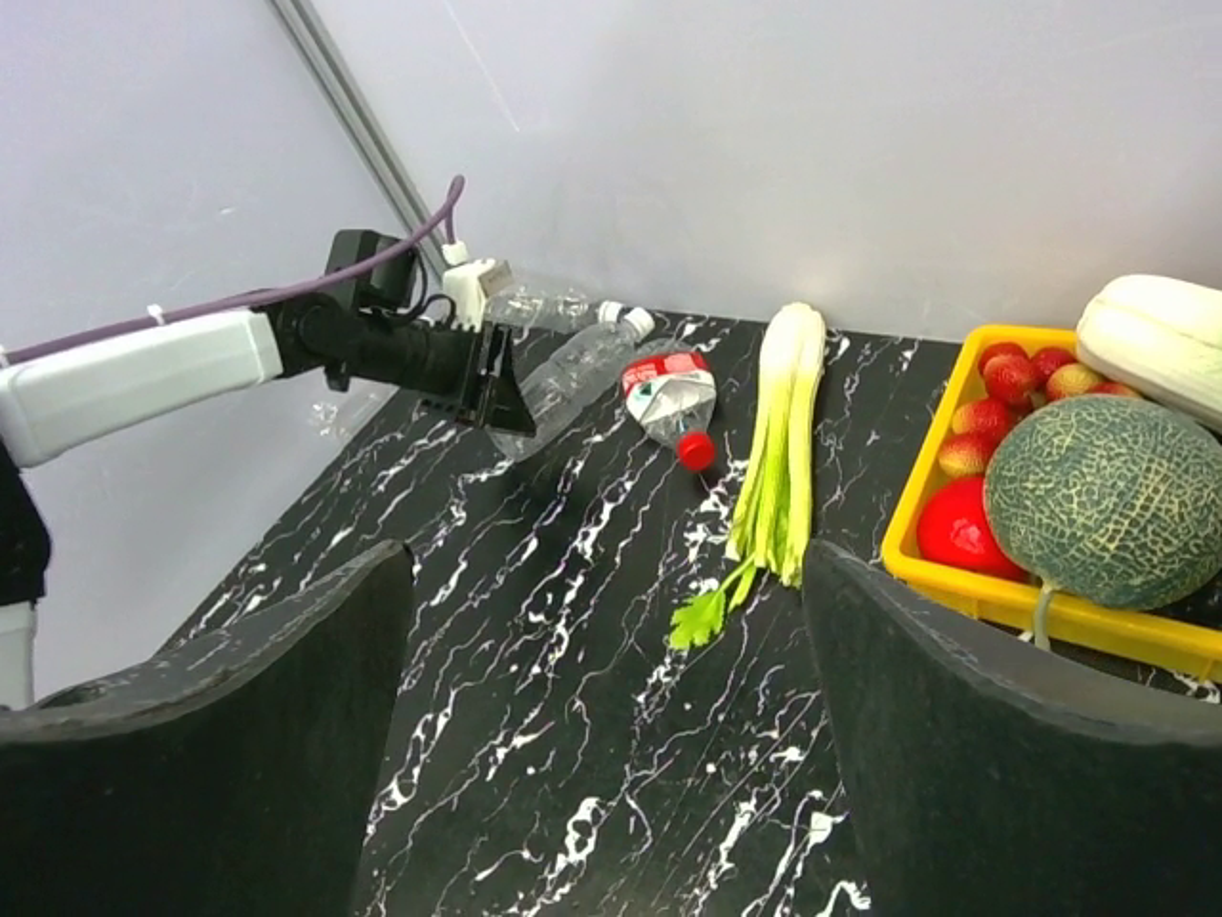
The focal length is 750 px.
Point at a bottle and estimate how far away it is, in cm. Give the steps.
Position in the image: (587, 363)
Endpoints: (499, 447), (645, 311)
Apparent size = sqrt((645 - 499)^2 + (447 - 311)^2) = 200 px
Actual size: about 21.3 cm
Depth = focal length * actual size / apparent size = 750 * 21.3 / 200 = 79.9 cm
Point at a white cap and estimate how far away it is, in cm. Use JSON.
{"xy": [638, 319], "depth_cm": 80.6}
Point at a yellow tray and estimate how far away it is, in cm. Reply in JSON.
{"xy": [1148, 639], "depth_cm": 41.5}
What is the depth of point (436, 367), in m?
0.66
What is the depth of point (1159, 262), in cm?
53.7
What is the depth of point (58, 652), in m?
0.75
